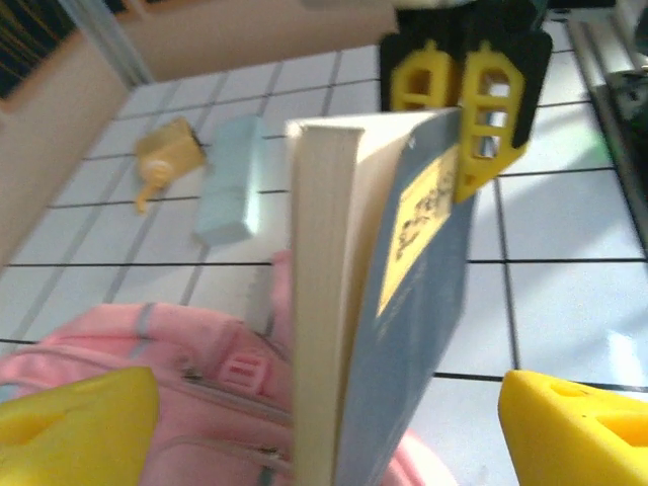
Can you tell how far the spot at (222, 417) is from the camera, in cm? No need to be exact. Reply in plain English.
The spot at (222, 417) appears at a camera distance of 27 cm.
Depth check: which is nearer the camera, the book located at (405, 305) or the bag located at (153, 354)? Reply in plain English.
The book located at (405, 305) and the bag located at (153, 354) differ in depth, and the closer of them is the book.
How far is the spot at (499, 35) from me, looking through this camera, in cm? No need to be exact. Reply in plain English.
The spot at (499, 35) lies at roughly 13 cm from the camera.
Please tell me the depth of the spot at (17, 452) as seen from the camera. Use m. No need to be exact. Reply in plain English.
The spot at (17, 452) appears at a camera distance of 0.06 m.
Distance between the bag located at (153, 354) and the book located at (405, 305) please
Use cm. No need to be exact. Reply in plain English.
The straight-line distance between the bag located at (153, 354) and the book located at (405, 305) is 28 cm.
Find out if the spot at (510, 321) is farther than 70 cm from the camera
No.
